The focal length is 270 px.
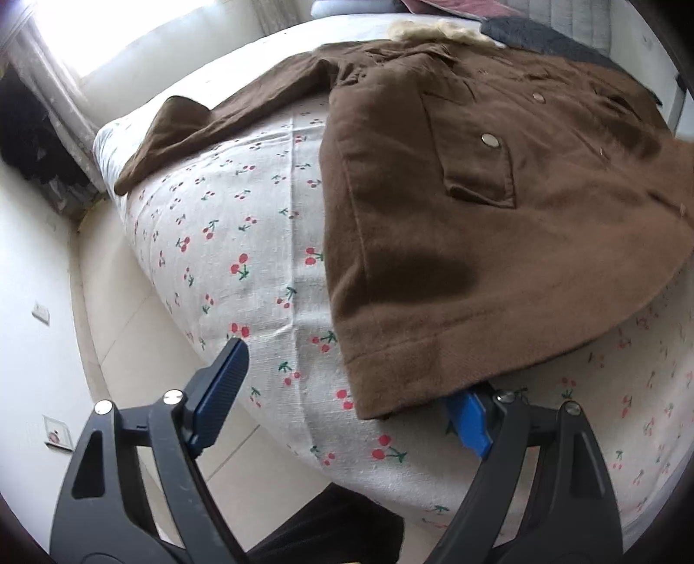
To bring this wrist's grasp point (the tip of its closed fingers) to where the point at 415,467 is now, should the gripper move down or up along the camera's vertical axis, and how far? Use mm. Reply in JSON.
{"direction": "down", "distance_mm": 50}

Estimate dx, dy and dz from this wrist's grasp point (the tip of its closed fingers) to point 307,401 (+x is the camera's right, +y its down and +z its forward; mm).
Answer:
(-14, 26, -13)

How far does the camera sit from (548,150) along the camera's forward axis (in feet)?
0.478

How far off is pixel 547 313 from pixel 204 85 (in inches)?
33.10

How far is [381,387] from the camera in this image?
88 millimetres

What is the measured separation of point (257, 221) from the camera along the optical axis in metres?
0.177

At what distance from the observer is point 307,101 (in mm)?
289

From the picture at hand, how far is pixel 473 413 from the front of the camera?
0.068 m

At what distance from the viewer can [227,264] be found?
163 mm

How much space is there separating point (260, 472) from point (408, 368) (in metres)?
0.589

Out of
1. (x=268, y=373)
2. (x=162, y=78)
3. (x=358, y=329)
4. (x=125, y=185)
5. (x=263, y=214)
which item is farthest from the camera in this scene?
(x=162, y=78)

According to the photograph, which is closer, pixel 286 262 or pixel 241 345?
pixel 241 345

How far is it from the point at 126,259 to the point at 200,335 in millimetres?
1071

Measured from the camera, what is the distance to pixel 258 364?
0.132m

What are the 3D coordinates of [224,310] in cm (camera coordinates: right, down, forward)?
(-6.9, 2.1, 15.0)

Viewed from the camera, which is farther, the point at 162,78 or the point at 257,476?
the point at 162,78

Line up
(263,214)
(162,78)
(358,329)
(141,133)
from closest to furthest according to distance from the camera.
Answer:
1. (358,329)
2. (263,214)
3. (141,133)
4. (162,78)

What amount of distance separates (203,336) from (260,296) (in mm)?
51

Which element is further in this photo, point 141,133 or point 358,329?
point 141,133

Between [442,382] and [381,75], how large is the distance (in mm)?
213

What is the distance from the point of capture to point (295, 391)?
12.1 cm

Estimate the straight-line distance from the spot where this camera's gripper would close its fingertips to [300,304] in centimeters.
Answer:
2.9

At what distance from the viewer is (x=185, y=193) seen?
0.212 m

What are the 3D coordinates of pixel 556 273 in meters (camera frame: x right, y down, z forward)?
(0.102, -0.001, 0.093)

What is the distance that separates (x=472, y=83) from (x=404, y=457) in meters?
0.356

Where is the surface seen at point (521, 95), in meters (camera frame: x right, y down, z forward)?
(0.217, -0.213, 0.204)

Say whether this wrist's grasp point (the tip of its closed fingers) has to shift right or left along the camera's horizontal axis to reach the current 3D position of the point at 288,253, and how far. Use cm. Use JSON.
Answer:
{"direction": "left", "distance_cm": 2.9}
